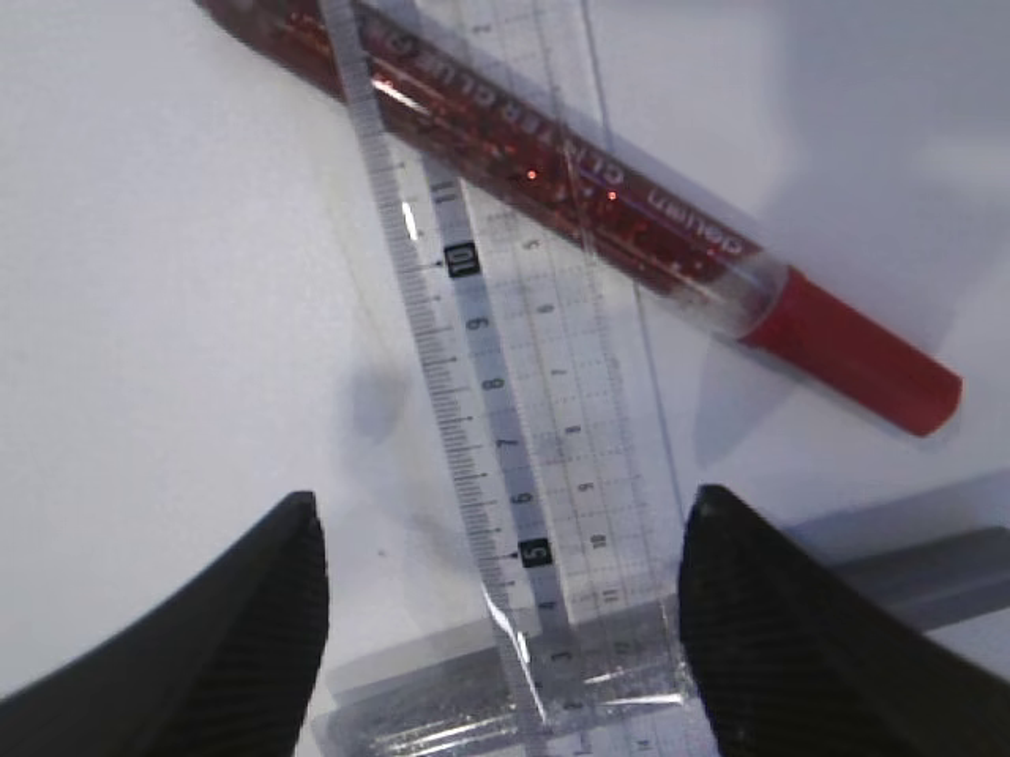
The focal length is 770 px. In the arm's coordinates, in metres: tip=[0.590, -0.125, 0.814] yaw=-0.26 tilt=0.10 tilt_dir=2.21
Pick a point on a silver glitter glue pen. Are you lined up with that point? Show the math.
Silver glitter glue pen: pixel (475, 694)
Spot straight below the gripper: (502, 493)
Gap right in the picture ≈ -0.004 m
Gap up in the picture ≈ -0.043 m
Picture right, in the arm's axes = (cos(yaw), sin(yaw)) = (cos(-0.26), sin(-0.26)) = (0.966, -0.257)
Picture up, in the arm's axes = (-sin(yaw), cos(yaw)) = (0.257, 0.966)
Move = gap right · picture right + gap up · picture up = -0.004 · (0.966, -0.257) + (-0.043) · (0.257, 0.966) = (-0.015, -0.041) m
New position = tip + move = (0.590, -0.125) + (-0.015, -0.041) = (0.575, -0.166) m
Distance to move = √((-0.015)² + (-0.041)²) = 0.044 m
Lined up (within 0.02 m)? 0.044 ≥ 0.02, so no
